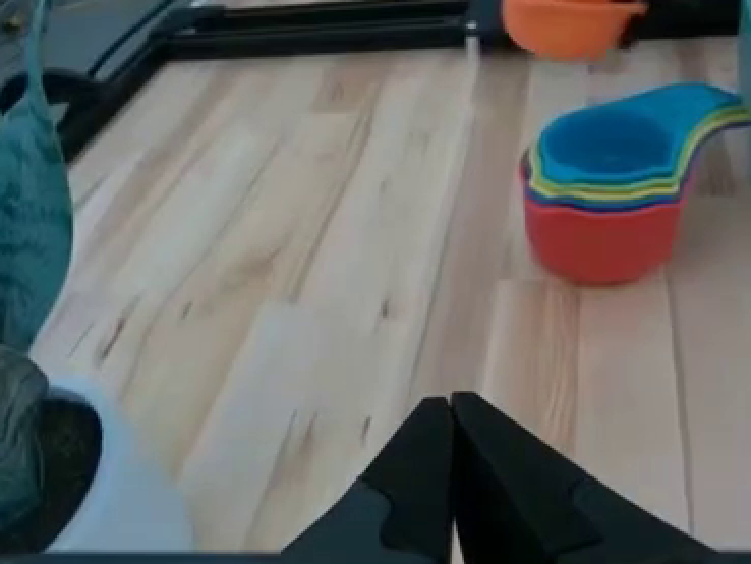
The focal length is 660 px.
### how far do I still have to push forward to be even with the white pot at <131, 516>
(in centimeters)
9.3 centimeters

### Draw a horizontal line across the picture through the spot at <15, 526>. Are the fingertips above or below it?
above

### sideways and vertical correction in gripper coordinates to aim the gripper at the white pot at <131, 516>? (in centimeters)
left by 9.9 centimeters, then down by 9.0 centimeters

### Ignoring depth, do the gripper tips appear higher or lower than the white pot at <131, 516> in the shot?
higher

